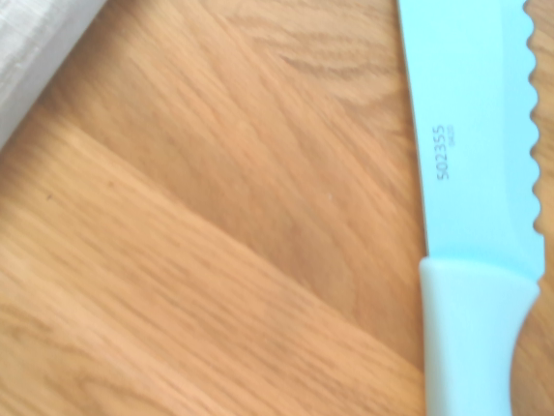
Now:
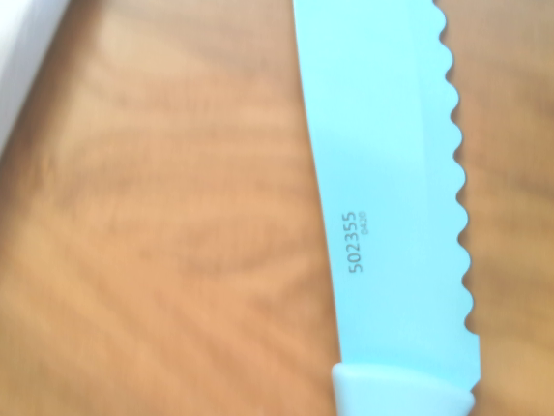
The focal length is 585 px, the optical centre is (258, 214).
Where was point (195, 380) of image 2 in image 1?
[280, 162]
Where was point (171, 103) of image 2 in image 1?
out of view
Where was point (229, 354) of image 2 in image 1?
[313, 147]
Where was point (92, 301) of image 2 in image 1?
[206, 76]
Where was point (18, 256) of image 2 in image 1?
[152, 22]
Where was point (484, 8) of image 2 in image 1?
out of view
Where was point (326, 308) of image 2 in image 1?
[404, 125]
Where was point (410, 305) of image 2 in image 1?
[479, 133]
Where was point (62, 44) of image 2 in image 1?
out of view
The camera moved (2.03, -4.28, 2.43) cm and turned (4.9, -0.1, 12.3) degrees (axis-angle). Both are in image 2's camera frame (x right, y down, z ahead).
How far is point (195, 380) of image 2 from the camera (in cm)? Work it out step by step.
In image 1: (280, 162)
Lens distortion: small
Corrected for the turn = (280, 162) rotated by (-4.9, 0.1, -12.3) degrees = (275, 208)
Parallax in y = 208 − 380 = -172 px
Pixels from centre = 208 − 214 = -6 px
Depth = (focal length × move down − pixels from centre × move ahead) / parallax = (585 × (-4.28) − (-6) × 2.43) / (-172) = (-2503.8 − (-14.58)) / (-172) = -2489.22 / (-172) = 14.5 cm
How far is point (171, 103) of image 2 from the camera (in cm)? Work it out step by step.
In image 1: out of view, so can't triangulate
Depth ≈ 14.8 cm
